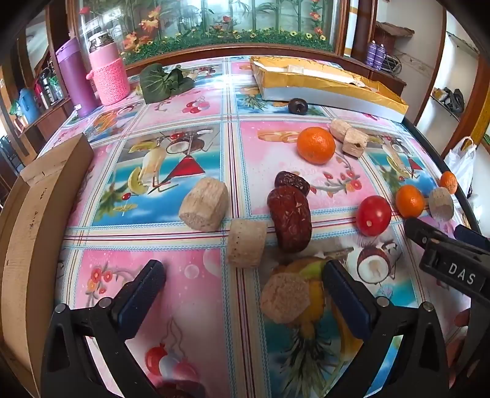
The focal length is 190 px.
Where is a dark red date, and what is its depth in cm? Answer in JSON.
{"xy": [286, 202], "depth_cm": 11.4}
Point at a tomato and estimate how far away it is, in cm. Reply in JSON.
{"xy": [373, 217], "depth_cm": 10.8}
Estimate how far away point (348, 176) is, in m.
0.159
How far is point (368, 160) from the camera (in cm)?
17.4
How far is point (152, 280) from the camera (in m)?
0.091
